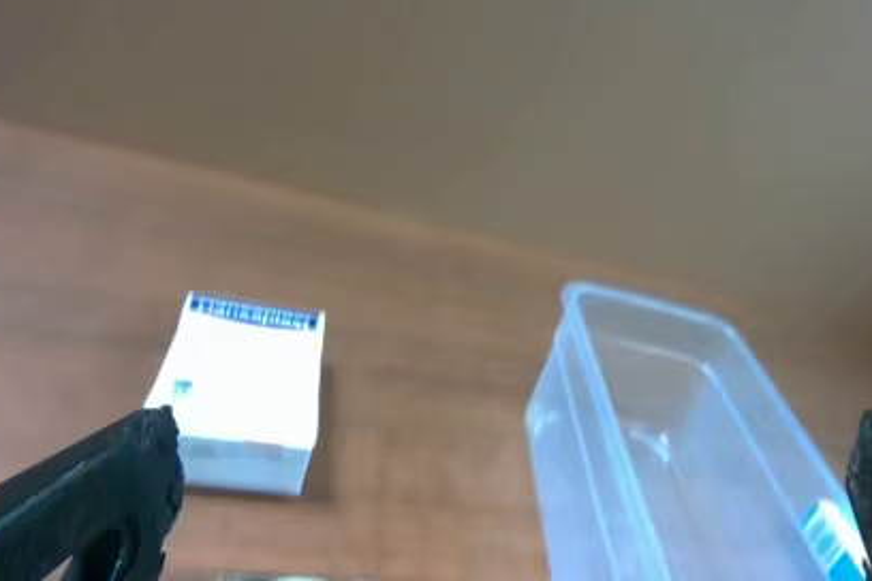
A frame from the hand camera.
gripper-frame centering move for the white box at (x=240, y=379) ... left by 141 millimetres / down by 164 millimetres
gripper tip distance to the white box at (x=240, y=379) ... 297 millimetres
